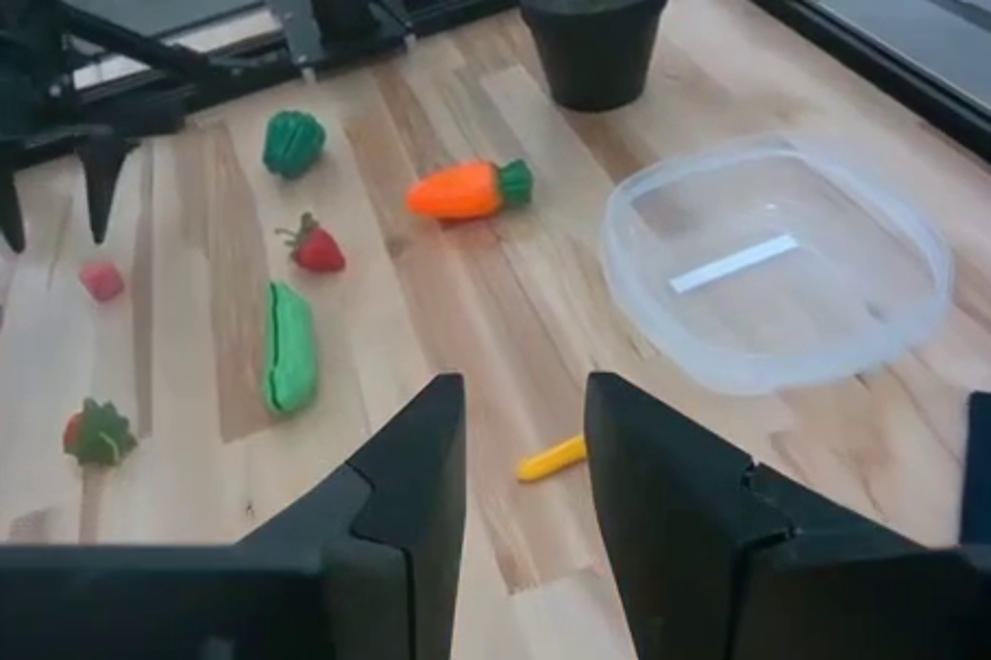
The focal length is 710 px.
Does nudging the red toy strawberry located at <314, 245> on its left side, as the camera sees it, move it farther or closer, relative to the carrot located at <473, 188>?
closer
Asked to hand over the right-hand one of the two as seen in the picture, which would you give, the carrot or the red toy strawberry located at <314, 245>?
the carrot
